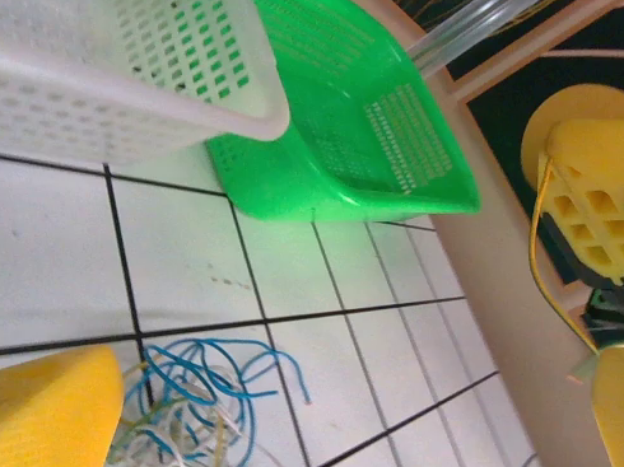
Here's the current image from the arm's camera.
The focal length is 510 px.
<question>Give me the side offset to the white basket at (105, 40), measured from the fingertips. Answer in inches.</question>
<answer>6.8 left</answer>
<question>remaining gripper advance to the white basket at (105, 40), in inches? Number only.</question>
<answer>11.4</answer>
